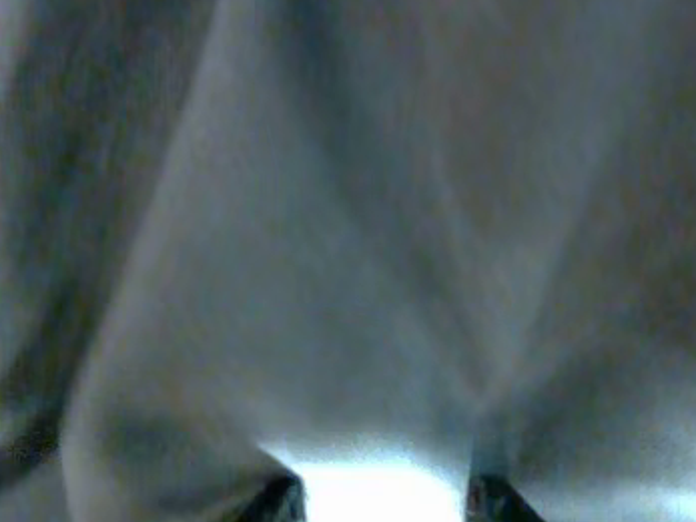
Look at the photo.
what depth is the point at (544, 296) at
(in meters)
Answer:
0.090 meters.
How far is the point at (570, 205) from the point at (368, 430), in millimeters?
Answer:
44 millimeters.
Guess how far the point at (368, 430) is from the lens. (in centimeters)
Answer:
9.7 centimeters.
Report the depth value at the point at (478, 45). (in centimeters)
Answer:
7.5 centimeters.
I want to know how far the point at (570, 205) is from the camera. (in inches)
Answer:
3.3 inches.
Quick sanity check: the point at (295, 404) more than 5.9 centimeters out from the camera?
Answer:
Yes.
